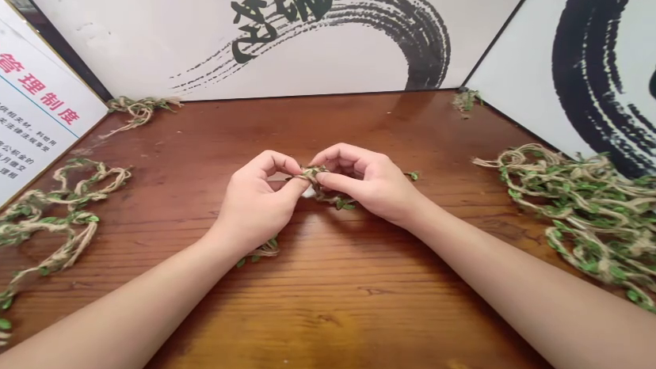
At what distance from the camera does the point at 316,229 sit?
0.963ft

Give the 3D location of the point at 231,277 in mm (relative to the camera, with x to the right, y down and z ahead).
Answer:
(-94, 117, 246)

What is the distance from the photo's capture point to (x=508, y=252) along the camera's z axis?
0.237 meters

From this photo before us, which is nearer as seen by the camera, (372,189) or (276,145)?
(372,189)

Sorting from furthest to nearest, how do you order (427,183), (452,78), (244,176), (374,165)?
(452,78), (427,183), (374,165), (244,176)

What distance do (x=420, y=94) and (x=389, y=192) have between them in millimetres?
418

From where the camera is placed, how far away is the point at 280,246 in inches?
10.73

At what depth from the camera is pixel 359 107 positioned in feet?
1.530

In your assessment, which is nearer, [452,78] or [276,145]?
[276,145]

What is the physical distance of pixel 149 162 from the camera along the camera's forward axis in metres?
0.328

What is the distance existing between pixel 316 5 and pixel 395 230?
1.365 ft

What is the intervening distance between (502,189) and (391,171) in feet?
0.609

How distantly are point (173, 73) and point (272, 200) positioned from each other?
38.7 centimetres

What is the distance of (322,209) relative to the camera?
1.034 ft

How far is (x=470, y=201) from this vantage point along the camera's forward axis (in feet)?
1.107

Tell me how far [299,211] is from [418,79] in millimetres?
424

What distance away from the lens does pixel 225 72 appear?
390 mm

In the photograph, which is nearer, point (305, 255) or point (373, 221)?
point (305, 255)

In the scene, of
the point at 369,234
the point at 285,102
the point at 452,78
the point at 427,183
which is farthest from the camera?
the point at 452,78

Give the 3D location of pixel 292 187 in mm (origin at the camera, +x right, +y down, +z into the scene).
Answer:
(-36, 3, 249)

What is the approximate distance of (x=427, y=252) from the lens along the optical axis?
28.8cm

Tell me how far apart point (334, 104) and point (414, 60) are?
172 mm

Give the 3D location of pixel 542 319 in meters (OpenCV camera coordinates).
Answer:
(0.142, 0.119, 0.217)
